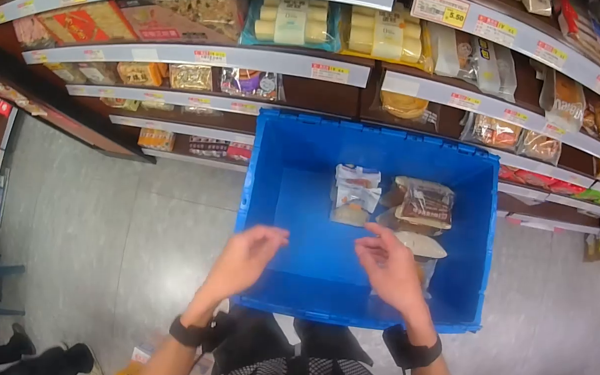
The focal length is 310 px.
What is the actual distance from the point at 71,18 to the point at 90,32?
57 mm

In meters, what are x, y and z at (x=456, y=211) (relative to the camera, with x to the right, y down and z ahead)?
(0.457, 0.073, 0.806)

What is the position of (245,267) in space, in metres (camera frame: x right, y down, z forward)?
(-0.069, 0.104, 0.387)

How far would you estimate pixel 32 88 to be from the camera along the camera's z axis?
0.718m

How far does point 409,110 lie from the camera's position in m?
0.671

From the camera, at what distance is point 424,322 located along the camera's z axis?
36.5cm

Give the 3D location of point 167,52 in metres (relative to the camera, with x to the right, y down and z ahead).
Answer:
(-0.250, -0.262, 0.509)

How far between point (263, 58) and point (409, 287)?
0.434 metres

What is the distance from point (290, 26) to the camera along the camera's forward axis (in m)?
0.443

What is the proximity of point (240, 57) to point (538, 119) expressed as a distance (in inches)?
24.14

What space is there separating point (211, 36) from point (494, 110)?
1.807 ft

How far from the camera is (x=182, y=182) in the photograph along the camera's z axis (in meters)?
1.446

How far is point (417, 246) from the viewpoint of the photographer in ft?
2.654

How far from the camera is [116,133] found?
1211mm

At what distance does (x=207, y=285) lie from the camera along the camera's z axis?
0.366 m

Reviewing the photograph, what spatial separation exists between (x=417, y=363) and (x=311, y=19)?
56.1 centimetres

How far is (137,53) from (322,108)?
427 mm

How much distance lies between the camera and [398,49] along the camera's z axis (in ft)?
1.467
